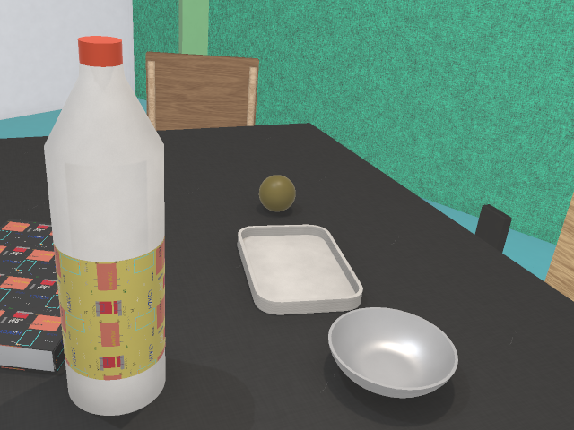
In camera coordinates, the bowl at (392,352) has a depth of 24 in.
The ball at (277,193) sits 34 in from the camera.
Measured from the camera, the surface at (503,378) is 23 in away.
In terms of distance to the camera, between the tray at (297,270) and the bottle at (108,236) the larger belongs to the tray.
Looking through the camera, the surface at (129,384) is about 20 in away.
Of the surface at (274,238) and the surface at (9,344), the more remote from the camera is the surface at (274,238).
